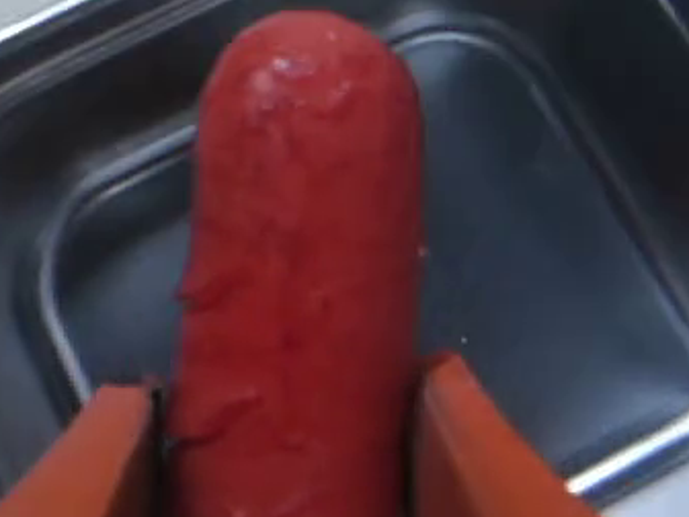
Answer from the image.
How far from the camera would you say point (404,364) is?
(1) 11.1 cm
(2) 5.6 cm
(1)
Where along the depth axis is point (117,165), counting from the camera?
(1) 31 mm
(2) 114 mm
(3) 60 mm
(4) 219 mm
(4)
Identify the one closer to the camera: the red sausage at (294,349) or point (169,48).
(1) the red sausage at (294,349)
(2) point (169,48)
(1)
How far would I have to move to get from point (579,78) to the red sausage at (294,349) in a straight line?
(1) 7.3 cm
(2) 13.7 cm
(2)
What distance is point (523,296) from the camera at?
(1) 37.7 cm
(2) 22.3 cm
(2)
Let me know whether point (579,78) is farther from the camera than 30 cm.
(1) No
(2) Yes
(1)
